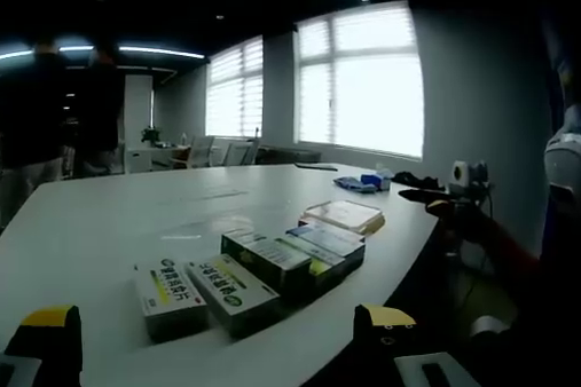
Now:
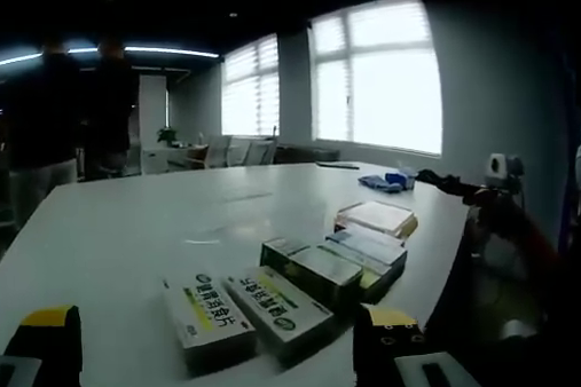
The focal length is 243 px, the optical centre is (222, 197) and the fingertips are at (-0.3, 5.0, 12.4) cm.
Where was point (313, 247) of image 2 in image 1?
[269, 239]
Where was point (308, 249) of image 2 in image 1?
[264, 239]
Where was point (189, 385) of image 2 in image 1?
[149, 351]
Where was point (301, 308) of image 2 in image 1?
[250, 289]
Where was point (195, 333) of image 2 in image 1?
[154, 305]
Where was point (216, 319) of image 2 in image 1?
[174, 294]
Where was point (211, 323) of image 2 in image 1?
[169, 297]
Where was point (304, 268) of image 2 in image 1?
[256, 255]
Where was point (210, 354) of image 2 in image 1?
[167, 324]
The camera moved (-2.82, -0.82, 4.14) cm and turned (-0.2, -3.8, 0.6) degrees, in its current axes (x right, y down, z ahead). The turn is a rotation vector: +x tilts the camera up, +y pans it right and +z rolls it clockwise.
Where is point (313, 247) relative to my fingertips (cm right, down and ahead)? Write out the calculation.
Match in image 1: (269, 239)
Lens distortion: too large to triangulate
Estimated depth: about 28.9 cm
Right of the camera: about 11.6 cm
Down from the camera: about 6.4 cm
Offset = (right, down, depth) - fingertips = (11.6, 6.4, 28.9) - (-0.3, 5.0, 12.4) = (11.9, 1.4, 16.5) cm
Between the fingers? no
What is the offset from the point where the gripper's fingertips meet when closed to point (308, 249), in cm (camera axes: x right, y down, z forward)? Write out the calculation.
Match in image 1: (264, 239)
Lens distortion: too large to triangulate
Estimated depth: about 28.6 cm
Right of the camera: about 10.9 cm
Down from the camera: about 6.5 cm
Offset = (right, down, depth) - fingertips = (10.9, 6.5, 28.6) - (-0.3, 5.0, 12.4) = (11.2, 1.5, 16.2) cm
Between the fingers? no
